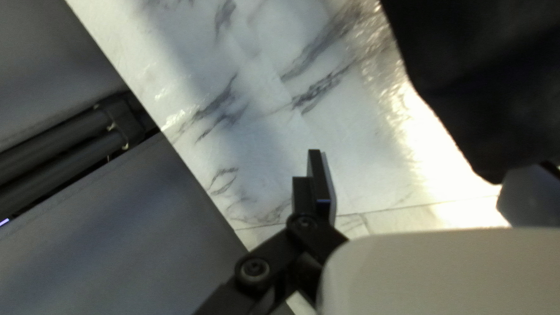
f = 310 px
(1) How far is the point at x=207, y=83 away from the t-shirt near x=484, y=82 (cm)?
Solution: 18.6cm.
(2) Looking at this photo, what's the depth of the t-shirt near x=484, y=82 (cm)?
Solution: 13.5cm.
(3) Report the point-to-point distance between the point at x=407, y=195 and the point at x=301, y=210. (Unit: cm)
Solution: 12.9cm.
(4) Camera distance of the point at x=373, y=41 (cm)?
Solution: 17.3cm.
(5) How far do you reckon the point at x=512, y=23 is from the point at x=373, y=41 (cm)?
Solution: 6.7cm.
